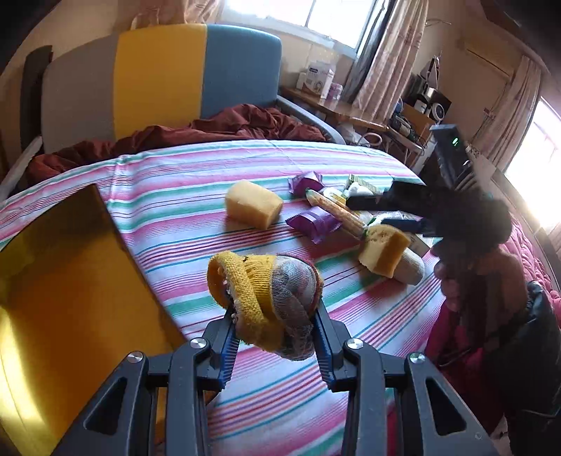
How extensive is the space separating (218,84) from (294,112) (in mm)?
352

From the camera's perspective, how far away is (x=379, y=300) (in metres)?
0.253

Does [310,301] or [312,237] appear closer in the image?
[310,301]

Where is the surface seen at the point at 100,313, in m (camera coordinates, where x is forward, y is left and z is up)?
(0.156, 0.177, -0.070)

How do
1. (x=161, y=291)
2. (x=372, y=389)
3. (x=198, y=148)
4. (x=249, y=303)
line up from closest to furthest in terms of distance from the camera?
(x=372, y=389), (x=249, y=303), (x=161, y=291), (x=198, y=148)

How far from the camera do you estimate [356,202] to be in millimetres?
193

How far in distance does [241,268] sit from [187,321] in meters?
0.118

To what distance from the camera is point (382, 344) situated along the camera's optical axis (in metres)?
0.210

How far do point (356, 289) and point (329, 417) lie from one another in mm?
158

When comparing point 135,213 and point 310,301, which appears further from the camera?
point 135,213

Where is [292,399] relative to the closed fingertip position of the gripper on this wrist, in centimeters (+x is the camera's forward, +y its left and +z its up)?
(2.4, -1.5, -10.2)

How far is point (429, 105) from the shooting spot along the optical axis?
1493mm

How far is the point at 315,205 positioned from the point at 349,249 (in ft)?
0.265

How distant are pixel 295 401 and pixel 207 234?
0.208 metres

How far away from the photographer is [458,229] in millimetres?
136

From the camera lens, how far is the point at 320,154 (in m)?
0.499

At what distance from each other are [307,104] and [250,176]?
863 mm

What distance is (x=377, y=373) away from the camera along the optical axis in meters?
0.056

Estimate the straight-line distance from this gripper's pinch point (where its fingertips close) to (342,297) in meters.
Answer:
0.141

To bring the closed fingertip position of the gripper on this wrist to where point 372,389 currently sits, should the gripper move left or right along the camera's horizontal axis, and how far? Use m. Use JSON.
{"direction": "right", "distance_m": 0.029}

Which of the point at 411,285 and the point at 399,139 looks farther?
the point at 399,139

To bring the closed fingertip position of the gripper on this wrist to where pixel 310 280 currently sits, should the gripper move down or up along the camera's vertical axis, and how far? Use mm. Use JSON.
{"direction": "up", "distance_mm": 18}

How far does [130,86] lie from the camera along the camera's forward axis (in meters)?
0.511

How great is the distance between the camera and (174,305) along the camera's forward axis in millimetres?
187

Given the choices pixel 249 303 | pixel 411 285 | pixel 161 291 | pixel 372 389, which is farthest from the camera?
pixel 411 285

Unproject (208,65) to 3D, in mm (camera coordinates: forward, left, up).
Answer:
(618, 274, 724)

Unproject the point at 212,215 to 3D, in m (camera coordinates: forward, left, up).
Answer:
(0.279, 0.085, 0.038)
